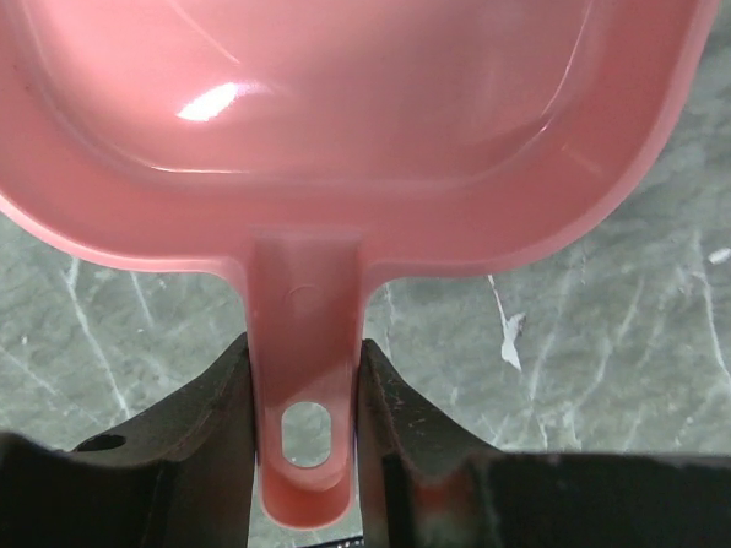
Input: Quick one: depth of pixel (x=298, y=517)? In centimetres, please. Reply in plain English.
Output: That's 12.9 cm.
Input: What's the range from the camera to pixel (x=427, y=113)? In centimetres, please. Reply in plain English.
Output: The depth is 12.9 cm.
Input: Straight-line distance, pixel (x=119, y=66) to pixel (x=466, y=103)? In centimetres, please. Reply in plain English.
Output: Around 8.2 cm.
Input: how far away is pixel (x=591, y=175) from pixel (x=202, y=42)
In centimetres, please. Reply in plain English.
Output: approx 8.9 cm
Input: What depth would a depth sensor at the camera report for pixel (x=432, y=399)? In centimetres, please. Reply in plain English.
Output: The depth is 25.3 cm.
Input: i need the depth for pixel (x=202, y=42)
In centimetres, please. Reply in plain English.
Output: Somewhere near 11.9 cm.
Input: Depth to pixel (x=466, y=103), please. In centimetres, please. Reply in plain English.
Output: About 12.9 cm from the camera.
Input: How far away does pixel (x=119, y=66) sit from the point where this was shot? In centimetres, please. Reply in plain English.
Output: Depth: 12.0 cm.
